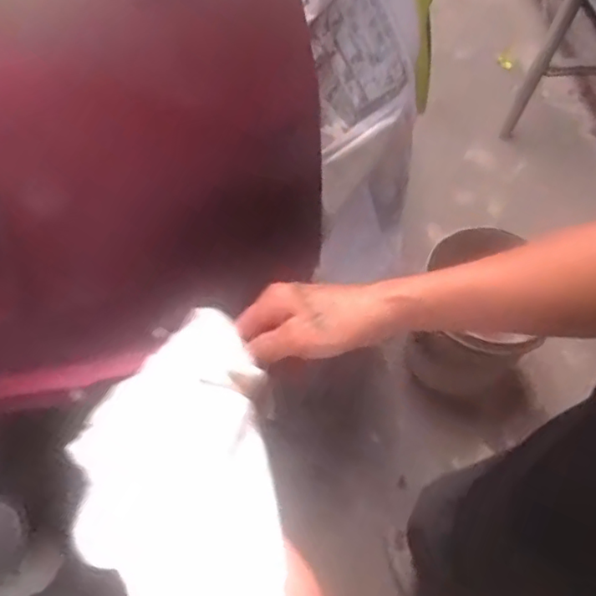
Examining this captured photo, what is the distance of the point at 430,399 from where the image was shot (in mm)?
1446

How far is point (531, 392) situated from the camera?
1.40m

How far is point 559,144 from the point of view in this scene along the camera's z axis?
172.2cm

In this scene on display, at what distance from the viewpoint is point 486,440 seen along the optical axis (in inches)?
56.55

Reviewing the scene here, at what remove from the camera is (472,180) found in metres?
1.76

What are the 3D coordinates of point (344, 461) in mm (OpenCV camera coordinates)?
(117, 399, 1464)

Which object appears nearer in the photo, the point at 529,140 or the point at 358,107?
the point at 358,107

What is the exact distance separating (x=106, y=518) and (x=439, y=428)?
1.20 m

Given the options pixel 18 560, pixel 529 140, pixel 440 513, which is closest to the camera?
pixel 440 513

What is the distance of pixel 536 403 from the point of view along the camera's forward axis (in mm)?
1404

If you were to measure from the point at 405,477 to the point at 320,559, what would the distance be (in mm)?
276

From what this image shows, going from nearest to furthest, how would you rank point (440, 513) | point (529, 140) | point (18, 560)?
1. point (440, 513)
2. point (18, 560)
3. point (529, 140)

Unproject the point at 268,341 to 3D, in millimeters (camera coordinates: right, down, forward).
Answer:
(-22, 33, 460)

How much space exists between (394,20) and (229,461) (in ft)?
1.64

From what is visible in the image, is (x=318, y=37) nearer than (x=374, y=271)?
Yes

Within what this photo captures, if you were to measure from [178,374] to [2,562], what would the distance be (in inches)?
38.38

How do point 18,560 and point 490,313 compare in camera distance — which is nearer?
point 490,313

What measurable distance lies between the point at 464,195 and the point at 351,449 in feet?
2.73

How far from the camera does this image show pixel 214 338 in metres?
0.41

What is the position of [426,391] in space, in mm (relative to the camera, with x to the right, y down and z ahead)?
(318, 228, 1444)

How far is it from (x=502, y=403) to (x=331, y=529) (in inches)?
20.11

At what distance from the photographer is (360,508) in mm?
1457

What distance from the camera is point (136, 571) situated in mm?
350
